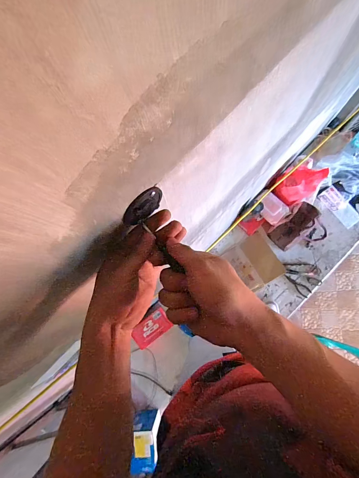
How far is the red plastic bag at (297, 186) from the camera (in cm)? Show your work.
Edge pixels: (286, 205), (327, 168)
Real size ≈ 23.8 cm
Apparent size = sqrt((327 - 286)^2 + (205 - 168)^2) = 55 px
Focal length ≈ 270 px
Distance = focal length * real size / apparent size = 270 * 23.8 / 55 = 116.8 cm
